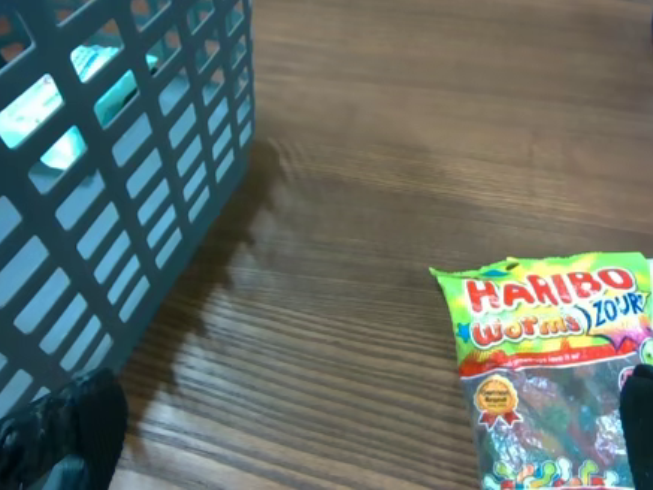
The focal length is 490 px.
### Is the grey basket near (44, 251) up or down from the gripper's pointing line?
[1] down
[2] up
[1]

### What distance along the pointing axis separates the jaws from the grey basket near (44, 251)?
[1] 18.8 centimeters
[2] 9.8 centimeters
[2]

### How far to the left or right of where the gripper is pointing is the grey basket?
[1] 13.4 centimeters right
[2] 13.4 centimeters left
[2]

